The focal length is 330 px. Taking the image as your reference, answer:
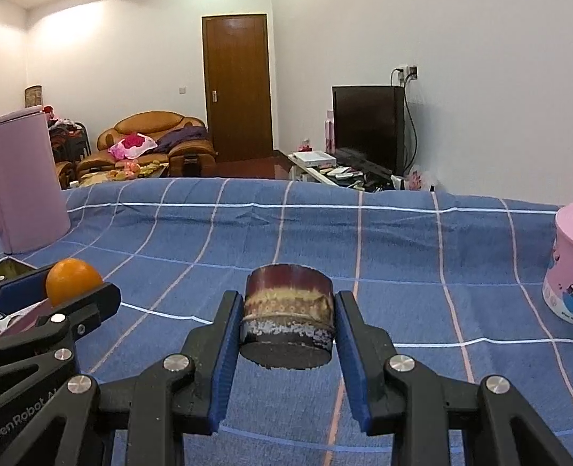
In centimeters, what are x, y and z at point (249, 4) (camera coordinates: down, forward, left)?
(-311.5, 367.4, 50.4)

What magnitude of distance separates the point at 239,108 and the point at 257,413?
4.470m

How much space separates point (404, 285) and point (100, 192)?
1.571 feet

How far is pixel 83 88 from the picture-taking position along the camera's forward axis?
11.342 feet

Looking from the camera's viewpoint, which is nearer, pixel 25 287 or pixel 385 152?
pixel 25 287

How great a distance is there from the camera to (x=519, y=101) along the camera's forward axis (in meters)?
0.863

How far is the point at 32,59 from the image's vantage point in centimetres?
303.0

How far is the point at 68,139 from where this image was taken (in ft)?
10.439

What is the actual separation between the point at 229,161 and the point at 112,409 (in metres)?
4.571

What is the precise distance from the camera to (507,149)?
0.982m

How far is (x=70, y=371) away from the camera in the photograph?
0.087 m

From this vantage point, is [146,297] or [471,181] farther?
[471,181]

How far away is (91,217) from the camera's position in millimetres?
472

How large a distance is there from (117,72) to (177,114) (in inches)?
42.82

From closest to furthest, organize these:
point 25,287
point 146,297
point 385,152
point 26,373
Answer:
point 26,373, point 25,287, point 146,297, point 385,152

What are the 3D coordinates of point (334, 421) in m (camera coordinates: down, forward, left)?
(0.114, 0.173, -0.029)

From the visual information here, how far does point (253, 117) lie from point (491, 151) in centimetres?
372.2

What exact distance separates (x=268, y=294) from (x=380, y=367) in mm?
46

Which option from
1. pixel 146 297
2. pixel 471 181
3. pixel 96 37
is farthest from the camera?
pixel 96 37

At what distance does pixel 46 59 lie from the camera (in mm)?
3109

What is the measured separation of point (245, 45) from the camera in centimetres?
390.9

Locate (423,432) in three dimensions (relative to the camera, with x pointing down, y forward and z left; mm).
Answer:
(42, 54, -28)
